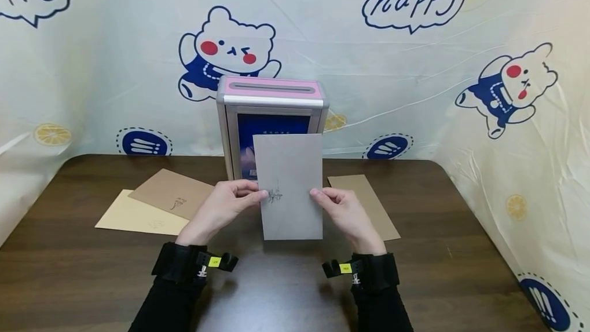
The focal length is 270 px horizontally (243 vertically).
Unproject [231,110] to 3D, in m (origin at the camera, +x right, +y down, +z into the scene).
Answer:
(-0.112, -0.108, 0.490)

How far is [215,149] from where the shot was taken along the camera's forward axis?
73.1 centimetres

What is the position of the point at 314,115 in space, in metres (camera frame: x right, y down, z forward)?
(0.037, -0.105, 0.514)

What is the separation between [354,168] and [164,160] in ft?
1.73

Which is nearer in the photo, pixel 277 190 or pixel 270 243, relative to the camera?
pixel 277 190

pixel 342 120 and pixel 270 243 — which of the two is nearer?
pixel 270 243

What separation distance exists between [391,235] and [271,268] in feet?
0.92

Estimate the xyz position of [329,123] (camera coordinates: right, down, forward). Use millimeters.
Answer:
(86, -118, 673)

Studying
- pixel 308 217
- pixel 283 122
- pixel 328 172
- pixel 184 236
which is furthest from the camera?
pixel 328 172

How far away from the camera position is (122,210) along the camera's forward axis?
58.9cm

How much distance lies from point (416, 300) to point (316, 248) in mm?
221

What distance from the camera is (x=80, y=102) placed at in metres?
0.60

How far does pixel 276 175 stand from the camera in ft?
1.52

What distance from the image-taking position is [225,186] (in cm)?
45.1

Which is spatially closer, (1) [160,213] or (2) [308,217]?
(2) [308,217]

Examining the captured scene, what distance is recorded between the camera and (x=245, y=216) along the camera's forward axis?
1.920ft

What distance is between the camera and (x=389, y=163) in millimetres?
830

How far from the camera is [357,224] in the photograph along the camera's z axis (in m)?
0.42

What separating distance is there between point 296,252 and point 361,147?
381mm

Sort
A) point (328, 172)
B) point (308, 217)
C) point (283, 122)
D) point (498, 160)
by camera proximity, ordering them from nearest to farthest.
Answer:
1. point (308, 217)
2. point (283, 122)
3. point (498, 160)
4. point (328, 172)

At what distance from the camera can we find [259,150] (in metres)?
0.44

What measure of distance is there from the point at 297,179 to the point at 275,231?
11.8cm

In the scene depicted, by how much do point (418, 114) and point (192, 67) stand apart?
540 mm
